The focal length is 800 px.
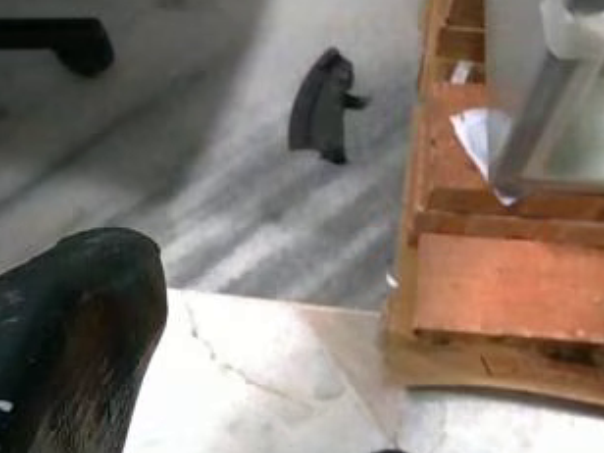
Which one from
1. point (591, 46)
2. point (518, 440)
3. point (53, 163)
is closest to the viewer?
point (591, 46)

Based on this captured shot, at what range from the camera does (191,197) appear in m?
0.824

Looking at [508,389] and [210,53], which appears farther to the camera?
[210,53]

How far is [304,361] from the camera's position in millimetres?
757

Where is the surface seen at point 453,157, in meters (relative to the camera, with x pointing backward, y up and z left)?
(-0.611, 0.053, -0.119)

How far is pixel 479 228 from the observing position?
2.263 feet

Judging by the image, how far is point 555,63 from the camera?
39.1 centimetres

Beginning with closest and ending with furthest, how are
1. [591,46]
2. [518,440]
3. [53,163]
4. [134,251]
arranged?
[134,251] → [591,46] → [518,440] → [53,163]

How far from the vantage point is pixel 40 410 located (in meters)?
0.069

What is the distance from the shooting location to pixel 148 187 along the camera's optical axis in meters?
0.831

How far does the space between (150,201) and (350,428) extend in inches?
12.03

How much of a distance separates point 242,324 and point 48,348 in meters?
0.708

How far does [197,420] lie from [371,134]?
0.333 m

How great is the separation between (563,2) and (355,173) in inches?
18.49

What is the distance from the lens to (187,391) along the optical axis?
757mm

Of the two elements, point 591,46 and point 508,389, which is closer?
point 591,46

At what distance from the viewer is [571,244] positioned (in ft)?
2.289

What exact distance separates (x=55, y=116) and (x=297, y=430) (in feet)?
1.369

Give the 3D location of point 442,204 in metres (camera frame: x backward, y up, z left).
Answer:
(-0.652, 0.018, -0.117)

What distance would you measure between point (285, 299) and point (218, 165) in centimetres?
15.8

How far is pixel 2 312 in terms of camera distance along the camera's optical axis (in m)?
0.075

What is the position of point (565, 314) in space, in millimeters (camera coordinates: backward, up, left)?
(-691, -78, -235)

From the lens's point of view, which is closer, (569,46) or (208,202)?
(569,46)
